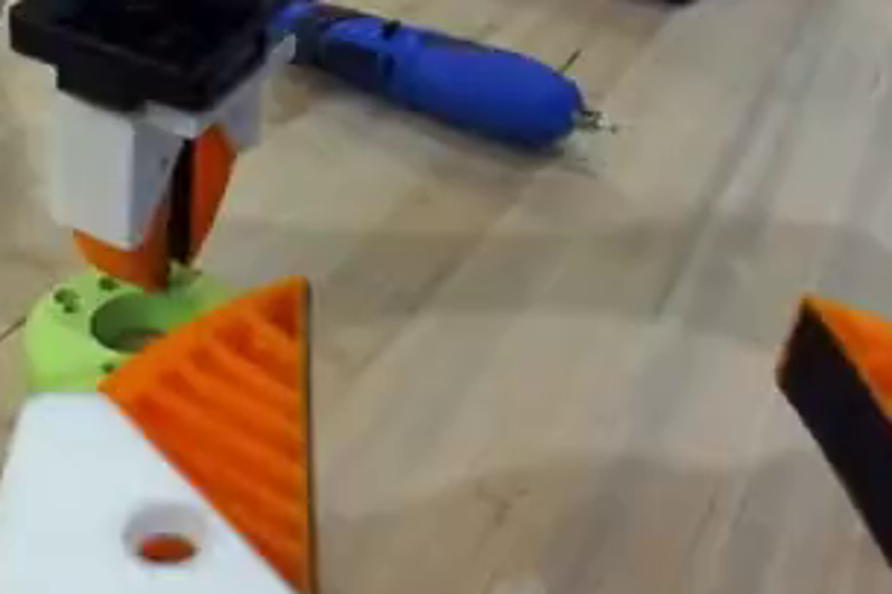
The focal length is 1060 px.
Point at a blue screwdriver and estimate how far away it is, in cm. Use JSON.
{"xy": [466, 83], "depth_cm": 57.6}
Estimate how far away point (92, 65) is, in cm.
32.4
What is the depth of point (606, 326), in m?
0.46
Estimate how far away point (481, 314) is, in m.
0.47
